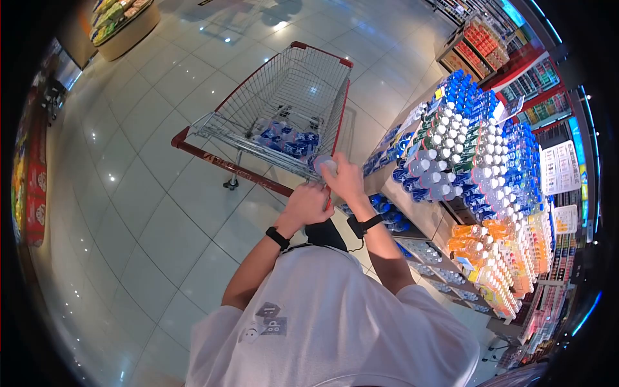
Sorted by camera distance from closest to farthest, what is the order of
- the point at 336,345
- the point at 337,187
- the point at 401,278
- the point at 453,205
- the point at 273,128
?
the point at 336,345 < the point at 401,278 < the point at 337,187 < the point at 453,205 < the point at 273,128

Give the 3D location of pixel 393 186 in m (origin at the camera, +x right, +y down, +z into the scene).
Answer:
(0.366, -0.024, 0.851)

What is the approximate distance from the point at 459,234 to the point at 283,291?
992mm

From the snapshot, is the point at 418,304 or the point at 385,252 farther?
the point at 385,252

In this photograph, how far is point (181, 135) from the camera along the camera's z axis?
1.740 feet

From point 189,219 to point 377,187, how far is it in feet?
4.60

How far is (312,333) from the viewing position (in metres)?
0.22

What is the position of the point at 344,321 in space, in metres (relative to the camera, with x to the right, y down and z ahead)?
(0.045, 0.190, 0.243)

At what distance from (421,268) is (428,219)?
2.866ft

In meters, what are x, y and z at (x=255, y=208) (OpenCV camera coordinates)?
(-0.441, 0.124, 1.468)

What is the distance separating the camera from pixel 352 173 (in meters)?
0.52

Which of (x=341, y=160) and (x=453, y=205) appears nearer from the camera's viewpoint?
(x=341, y=160)

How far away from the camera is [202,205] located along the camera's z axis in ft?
4.55

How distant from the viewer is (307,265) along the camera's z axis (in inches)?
16.10

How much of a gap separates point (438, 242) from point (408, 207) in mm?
280

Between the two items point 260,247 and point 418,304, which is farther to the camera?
point 260,247

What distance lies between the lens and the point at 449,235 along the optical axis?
86.6cm

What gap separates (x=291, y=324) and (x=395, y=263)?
0.30m

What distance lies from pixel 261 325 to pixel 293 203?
12.08 inches

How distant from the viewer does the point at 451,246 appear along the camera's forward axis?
0.83 meters

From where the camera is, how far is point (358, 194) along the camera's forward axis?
52.0 centimetres

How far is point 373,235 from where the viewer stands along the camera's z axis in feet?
1.59

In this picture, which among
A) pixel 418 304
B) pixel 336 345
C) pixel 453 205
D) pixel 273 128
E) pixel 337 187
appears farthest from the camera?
pixel 273 128
